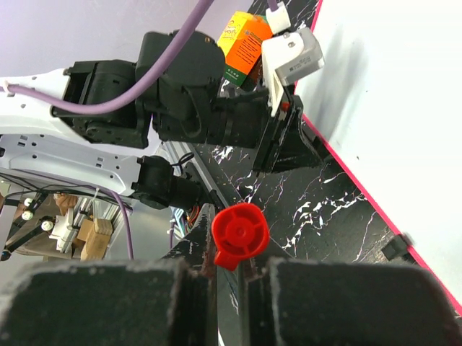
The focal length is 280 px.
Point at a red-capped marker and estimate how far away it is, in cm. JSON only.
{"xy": [240, 227], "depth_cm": 8.1}
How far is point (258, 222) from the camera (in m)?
0.082
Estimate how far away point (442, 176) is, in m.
0.206
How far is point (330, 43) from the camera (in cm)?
29.8
